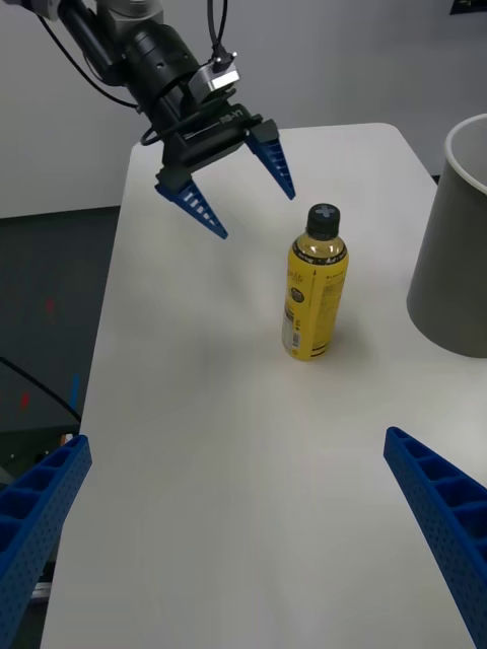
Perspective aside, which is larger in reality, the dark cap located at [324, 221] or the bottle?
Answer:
the bottle
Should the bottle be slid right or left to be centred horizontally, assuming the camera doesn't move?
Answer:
left
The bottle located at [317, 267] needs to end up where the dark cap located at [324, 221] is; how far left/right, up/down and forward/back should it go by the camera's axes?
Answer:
right: 0.2 centimeters, up: 3.7 centimeters, back: 2.2 centimeters
